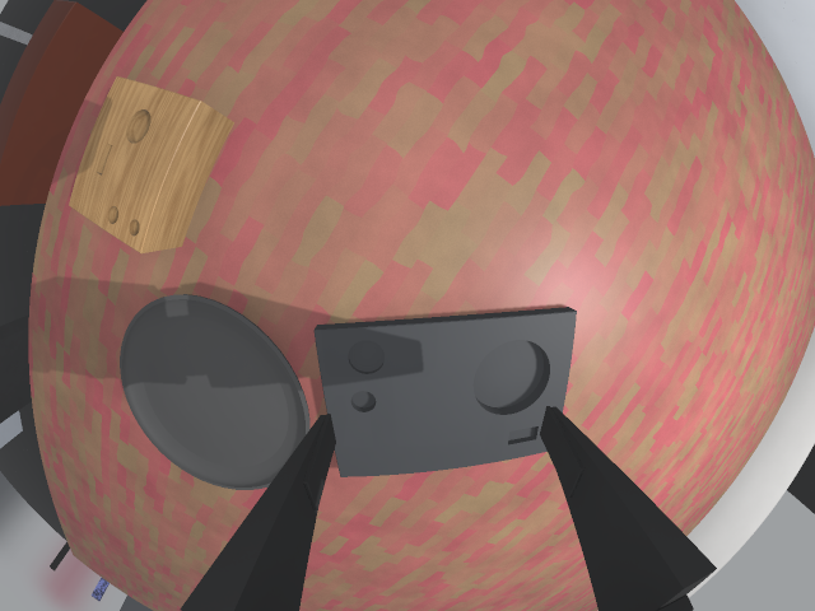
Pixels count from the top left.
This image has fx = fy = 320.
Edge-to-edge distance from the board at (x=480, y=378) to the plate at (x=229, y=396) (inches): 0.4
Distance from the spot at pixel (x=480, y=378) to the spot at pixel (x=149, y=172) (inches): 8.8
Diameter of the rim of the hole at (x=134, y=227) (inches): 0.3
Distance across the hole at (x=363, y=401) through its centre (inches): 0.6
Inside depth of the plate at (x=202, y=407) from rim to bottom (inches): 0.4
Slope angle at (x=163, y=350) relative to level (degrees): 0
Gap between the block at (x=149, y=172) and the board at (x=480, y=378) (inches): 4.0
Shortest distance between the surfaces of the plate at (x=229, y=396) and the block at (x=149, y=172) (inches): 1.1
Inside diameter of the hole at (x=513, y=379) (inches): 2.1
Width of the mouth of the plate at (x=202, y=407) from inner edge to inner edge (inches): 5.8
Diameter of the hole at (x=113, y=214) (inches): 0.4
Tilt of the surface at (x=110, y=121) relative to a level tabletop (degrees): 0
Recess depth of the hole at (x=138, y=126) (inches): 0.3
